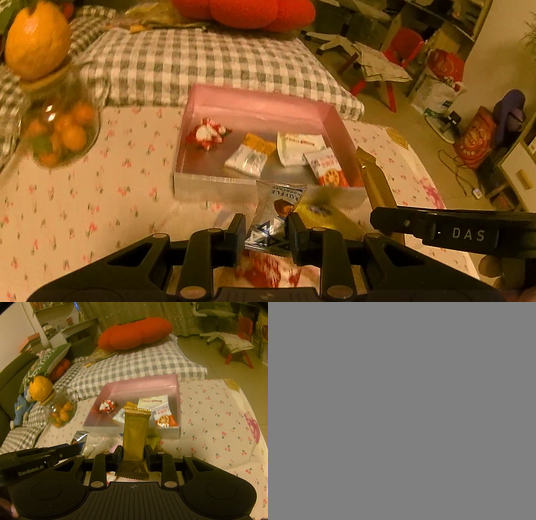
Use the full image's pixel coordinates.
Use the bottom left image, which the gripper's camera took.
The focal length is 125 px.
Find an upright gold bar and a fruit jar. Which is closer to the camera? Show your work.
Upright gold bar: at (135, 434), depth ≈ 12.9 cm
Fruit jar: at (58, 411), depth ≈ 43.3 cm
Compare the depths: 12.9 < 43.3
Closer to the camera: upright gold bar
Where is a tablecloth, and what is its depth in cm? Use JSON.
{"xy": [217, 427], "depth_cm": 25.2}
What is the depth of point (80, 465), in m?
0.076
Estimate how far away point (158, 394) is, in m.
0.387
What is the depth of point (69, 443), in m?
0.377
